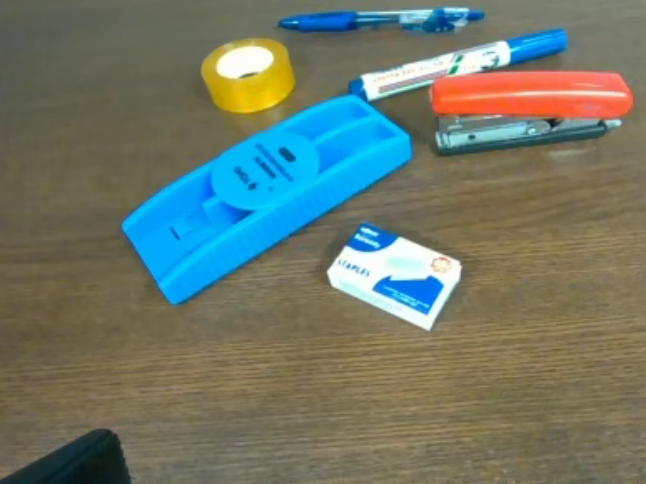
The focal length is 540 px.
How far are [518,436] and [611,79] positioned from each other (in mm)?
188

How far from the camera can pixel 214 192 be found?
28.2 centimetres

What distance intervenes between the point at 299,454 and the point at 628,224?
183 mm

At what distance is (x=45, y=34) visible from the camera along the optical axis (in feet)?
1.486

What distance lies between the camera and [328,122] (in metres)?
0.294

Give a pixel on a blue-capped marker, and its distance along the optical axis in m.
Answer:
(458, 60), 0.322 m

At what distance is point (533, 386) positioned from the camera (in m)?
0.204

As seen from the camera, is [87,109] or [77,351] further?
[87,109]

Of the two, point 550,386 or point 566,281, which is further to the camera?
point 566,281

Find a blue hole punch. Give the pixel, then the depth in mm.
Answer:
(266, 184), 266 mm

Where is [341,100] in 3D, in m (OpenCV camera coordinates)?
(0.011, -0.077, 0.302)

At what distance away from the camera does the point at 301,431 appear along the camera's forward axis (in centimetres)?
21.3

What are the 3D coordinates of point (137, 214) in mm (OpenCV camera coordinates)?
(-89, -13, 279)

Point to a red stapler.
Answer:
(529, 107)

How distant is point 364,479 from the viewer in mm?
196

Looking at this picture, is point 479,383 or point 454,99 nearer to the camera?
point 479,383

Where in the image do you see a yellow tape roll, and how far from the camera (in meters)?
(247, 74), 0.353 meters

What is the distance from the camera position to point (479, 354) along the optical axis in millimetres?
217

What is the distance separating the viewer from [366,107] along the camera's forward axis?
29.6 centimetres

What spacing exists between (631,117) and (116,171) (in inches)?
11.66

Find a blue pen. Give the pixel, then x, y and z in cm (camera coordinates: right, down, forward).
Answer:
[381, 19], at (4.1, -15.4, 37.9)

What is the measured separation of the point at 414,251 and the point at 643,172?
13.3 cm
